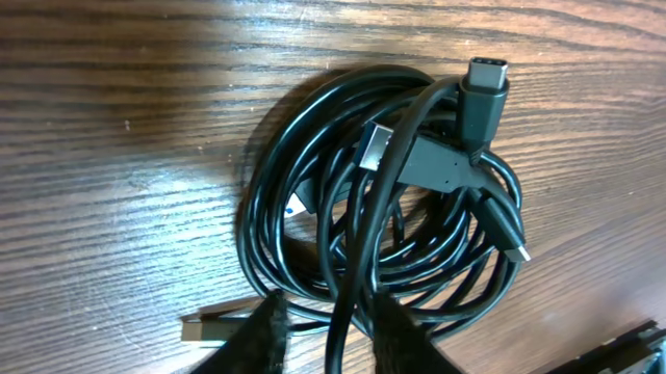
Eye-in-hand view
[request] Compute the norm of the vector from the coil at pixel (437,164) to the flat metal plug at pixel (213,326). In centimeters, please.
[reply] Approx. 10.6 centimeters
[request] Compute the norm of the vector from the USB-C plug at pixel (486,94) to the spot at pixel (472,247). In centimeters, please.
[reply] Approx. 8.5 centimeters
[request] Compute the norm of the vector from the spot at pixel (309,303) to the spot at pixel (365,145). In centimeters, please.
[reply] Approx. 9.2 centimeters
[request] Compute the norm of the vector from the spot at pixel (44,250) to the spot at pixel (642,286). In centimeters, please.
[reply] Approx. 46.9 centimeters
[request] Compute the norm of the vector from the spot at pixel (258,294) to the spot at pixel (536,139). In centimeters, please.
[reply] Approx. 15.0 centimeters
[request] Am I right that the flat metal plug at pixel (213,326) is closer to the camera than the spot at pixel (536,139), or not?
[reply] Yes
